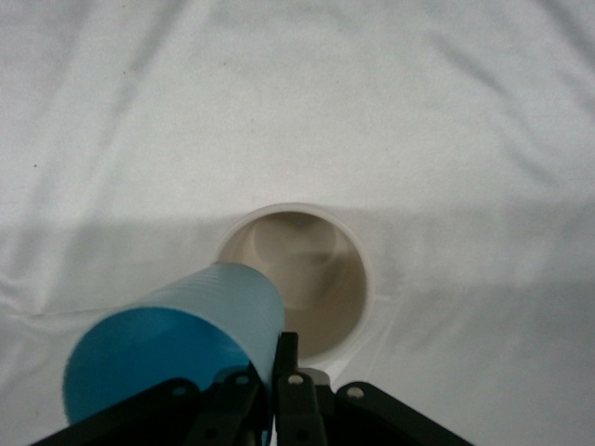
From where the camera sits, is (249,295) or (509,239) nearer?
(249,295)

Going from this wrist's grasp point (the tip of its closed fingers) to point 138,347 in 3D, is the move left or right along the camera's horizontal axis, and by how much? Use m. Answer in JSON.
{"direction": "left", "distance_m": 0.066}

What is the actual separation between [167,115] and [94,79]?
0.06m

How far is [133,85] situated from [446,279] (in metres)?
0.28

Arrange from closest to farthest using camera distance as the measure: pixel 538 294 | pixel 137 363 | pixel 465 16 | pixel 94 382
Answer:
pixel 94 382 < pixel 137 363 < pixel 465 16 < pixel 538 294

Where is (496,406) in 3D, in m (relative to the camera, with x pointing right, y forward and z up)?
(0.162, 0.295, -0.148)

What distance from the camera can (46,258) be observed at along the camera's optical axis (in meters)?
0.29

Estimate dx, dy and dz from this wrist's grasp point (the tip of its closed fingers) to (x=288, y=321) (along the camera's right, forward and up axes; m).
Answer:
(0.001, 0.111, -0.010)

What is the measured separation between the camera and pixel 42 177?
285mm

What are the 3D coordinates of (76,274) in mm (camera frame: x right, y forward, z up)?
(-184, 293, -39)

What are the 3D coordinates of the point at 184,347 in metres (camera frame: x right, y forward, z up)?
(-0.061, 0.190, -0.064)

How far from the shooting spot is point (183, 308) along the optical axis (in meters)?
0.12

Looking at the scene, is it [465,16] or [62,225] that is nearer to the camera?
[465,16]

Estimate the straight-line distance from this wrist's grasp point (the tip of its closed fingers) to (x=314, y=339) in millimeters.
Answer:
70

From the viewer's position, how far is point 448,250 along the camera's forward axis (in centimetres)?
28.0

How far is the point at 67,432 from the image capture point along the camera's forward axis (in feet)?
0.30

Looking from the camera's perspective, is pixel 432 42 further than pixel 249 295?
Yes

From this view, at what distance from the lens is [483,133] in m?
0.27

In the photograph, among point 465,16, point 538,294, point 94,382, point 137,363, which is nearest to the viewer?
point 94,382

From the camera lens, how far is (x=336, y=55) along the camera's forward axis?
0.27 metres

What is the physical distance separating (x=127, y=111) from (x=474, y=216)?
10.99 inches

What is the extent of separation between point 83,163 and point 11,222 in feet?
0.26

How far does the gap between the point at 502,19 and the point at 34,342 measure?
44.8 cm

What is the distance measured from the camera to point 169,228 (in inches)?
11.27

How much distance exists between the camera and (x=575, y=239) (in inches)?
10.83

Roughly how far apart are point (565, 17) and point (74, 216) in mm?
399

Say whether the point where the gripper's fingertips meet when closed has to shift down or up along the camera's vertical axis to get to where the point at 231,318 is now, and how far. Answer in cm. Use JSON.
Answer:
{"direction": "up", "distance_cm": 3.0}
